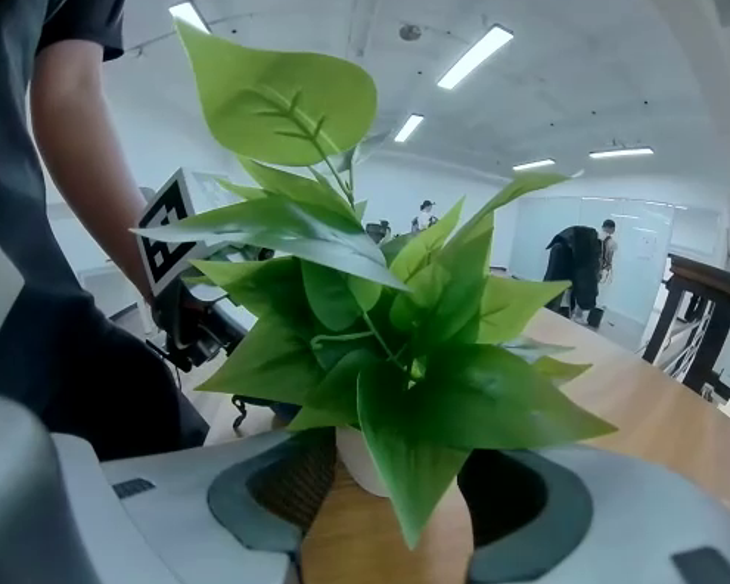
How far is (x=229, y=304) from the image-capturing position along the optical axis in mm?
153

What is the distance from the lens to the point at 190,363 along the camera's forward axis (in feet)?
0.562

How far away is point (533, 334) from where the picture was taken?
453 millimetres

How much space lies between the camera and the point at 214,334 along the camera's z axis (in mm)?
156
